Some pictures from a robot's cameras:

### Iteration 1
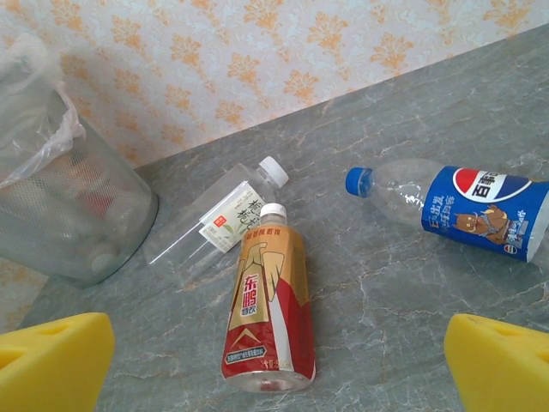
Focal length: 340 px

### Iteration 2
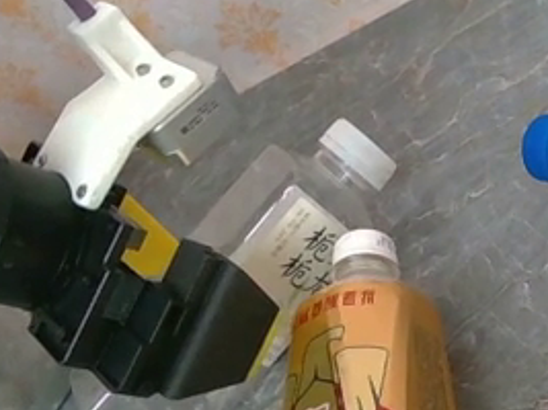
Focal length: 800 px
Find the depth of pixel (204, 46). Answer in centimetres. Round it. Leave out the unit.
64

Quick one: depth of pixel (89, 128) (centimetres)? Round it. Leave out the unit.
34

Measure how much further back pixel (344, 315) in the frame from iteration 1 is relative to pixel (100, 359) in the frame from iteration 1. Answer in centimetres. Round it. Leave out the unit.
21

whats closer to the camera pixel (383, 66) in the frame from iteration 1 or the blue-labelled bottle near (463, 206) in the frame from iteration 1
blue-labelled bottle near (463, 206) in the frame from iteration 1

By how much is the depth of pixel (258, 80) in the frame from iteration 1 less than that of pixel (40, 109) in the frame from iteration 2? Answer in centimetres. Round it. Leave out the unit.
19

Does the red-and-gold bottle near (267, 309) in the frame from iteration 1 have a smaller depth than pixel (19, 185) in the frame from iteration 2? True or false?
True

